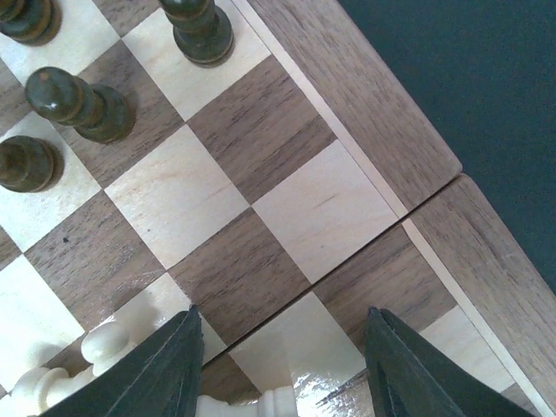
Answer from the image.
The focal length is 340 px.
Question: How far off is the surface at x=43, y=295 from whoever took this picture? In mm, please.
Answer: About 98 millimetres.

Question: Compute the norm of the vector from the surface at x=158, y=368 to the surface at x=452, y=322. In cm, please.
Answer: Around 8.0 centimetres.

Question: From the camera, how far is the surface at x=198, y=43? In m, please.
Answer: Its depth is about 0.083 metres.

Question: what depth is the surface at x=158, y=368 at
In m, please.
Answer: The camera is 0.064 metres from the surface at x=158, y=368.

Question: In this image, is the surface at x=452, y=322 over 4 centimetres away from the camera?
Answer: Yes

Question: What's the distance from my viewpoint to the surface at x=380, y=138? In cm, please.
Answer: Looks like 9.4 centimetres.

